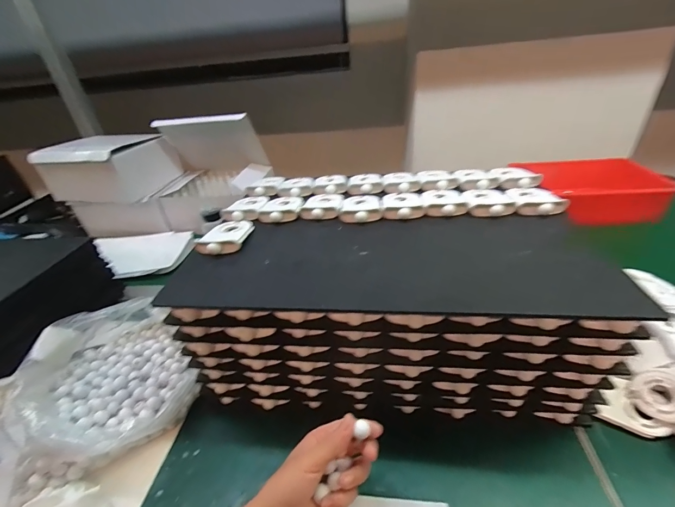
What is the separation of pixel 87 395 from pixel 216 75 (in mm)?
1394

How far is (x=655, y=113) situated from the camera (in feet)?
3.481

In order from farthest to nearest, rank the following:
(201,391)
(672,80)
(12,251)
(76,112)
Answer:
(672,80) > (76,112) > (12,251) > (201,391)

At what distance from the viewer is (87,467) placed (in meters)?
0.367

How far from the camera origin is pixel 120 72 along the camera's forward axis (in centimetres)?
97.5

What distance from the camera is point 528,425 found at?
15.45 inches

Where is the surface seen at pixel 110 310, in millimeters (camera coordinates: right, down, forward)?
(-340, 85, 488)

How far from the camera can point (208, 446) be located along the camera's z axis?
405mm

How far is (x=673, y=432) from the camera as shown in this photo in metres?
0.363

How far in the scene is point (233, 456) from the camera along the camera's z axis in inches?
15.80

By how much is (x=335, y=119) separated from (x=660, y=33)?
1248 millimetres

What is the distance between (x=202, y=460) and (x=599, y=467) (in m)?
0.443

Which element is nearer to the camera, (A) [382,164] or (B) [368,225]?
(B) [368,225]

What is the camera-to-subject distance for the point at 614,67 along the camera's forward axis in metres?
1.068

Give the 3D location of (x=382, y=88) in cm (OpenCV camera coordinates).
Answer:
(22.8, -83.5, 165.2)

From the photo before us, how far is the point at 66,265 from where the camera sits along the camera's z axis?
1.814ft

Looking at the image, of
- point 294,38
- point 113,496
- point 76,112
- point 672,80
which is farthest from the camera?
point 294,38

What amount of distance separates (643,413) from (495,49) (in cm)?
116.7

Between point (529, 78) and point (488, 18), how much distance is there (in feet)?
0.830

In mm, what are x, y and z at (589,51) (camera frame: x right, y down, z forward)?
(833, -668, 1076)

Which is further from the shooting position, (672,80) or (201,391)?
(672,80)

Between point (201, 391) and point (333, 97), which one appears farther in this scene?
point (333, 97)

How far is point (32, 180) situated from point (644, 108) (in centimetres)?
190.4
